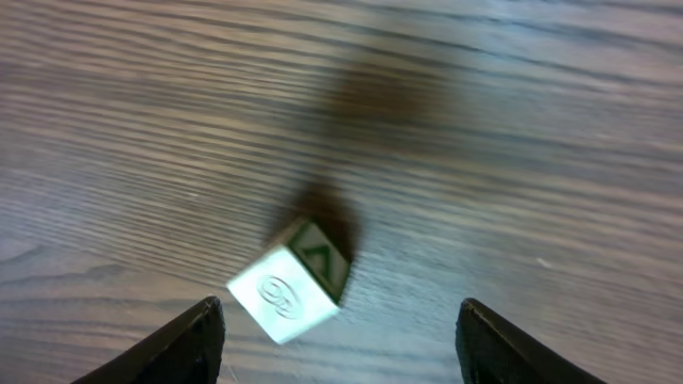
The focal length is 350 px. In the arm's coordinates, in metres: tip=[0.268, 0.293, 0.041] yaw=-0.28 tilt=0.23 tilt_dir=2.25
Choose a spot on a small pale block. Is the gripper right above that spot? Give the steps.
Small pale block: pixel (290, 280)
Where the gripper would land: (361, 242)
Gap right in the picture ≈ -0.020 m
Gap up in the picture ≈ 0.000 m
Picture right, in the arm's axes = (cos(yaw), sin(yaw)) = (cos(-0.28), sin(-0.28)) = (0.961, -0.276)
Picture up, in the arm's axes = (-sin(yaw), cos(yaw)) = (0.276, 0.961)
Move = gap right × picture right + gap up × picture up = -0.020 × (0.961, -0.276) + 0.000 × (0.276, 0.961) = (-0.019, 0.006) m
Target = tip + move = (0.268, 0.293) + (-0.019, 0.006) = (0.249, 0.299) m
Length of the move = √((-0.019)² + 0.006²) = 0.01992 m
Lined up (within 0.02 m)? 0.01992 < 0.02, so yes
